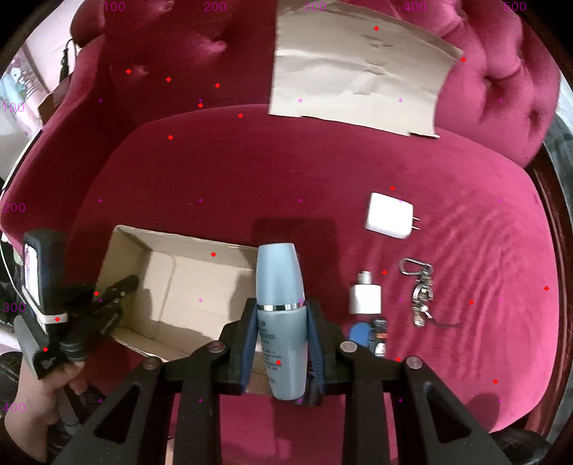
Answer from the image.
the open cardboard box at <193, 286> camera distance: 23.9 cm
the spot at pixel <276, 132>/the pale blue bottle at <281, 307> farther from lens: The spot at pixel <276, 132>
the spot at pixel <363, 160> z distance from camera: 28.6 cm
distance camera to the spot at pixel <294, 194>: 27.4 cm
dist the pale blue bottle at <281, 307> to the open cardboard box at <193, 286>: 17.0 cm
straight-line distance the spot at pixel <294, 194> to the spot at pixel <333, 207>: 5.3 cm
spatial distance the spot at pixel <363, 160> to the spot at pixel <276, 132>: 14.2 cm
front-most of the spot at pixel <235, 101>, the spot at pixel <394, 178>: The spot at pixel <394, 178>
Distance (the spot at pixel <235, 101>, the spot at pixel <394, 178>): 33.7 cm
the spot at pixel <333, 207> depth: 26.4 cm
